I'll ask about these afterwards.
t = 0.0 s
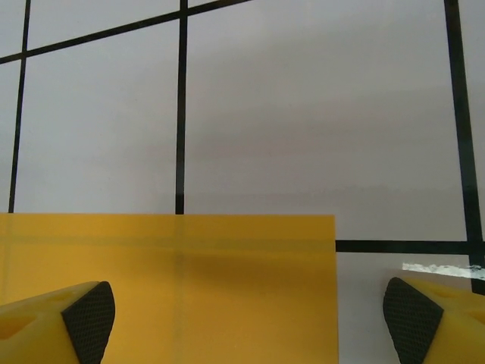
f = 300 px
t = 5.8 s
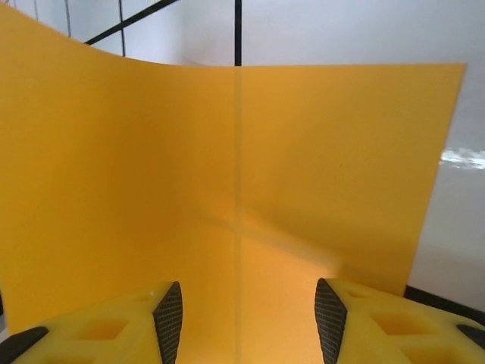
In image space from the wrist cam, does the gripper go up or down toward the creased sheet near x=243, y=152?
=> Needs to go up.
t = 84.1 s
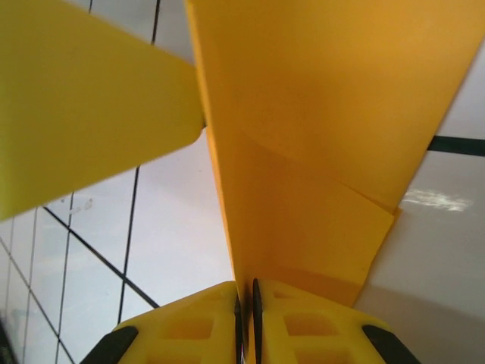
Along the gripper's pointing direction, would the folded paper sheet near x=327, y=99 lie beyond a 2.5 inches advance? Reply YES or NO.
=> NO
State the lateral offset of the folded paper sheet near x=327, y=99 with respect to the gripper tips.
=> It's 0.9 inches right.
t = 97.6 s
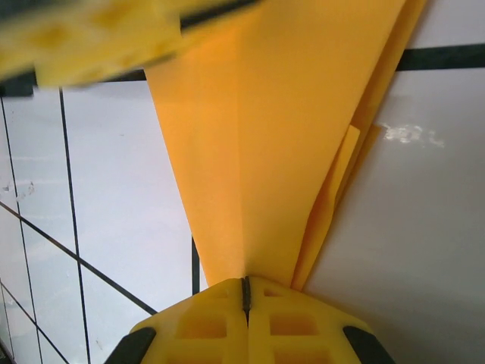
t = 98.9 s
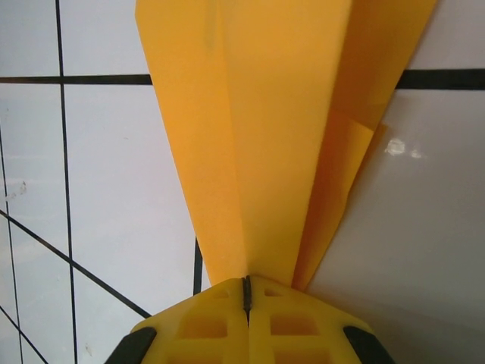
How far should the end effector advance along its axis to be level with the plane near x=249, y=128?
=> Still 0.4 inches.
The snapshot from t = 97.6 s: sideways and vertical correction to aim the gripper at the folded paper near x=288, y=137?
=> I'd say 0.4 inches right and 2.0 inches up.
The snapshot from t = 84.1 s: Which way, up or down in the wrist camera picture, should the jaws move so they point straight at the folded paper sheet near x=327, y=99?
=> Up, in the camera frame.
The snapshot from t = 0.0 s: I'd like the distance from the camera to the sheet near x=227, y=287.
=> Estimated at 4.4 inches.
